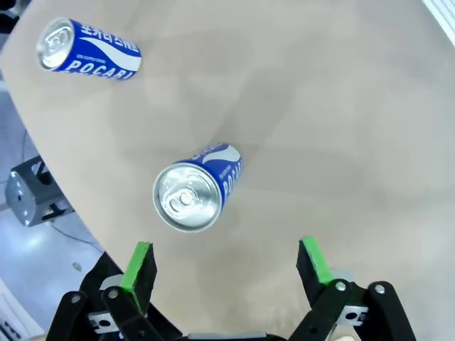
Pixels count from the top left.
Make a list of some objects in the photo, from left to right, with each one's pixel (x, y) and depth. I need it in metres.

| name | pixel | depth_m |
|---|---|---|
| blue beverage can | [67, 45] | 0.175 |
| blue beverage can | [190, 195] | 0.181 |

